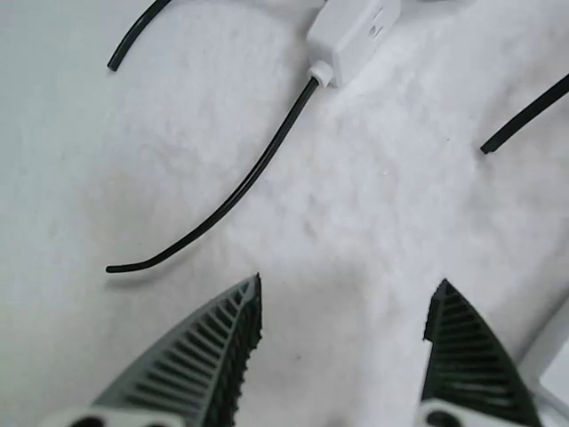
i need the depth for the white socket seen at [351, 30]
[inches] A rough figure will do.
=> 6 inches
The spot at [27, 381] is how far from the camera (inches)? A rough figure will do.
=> 7 inches
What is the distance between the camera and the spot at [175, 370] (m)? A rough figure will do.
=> 0.09 meters
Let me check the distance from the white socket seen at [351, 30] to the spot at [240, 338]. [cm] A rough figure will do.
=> 12 centimeters
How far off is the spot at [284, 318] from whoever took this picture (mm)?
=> 154 millimeters
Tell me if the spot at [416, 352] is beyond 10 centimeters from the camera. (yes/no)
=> Yes
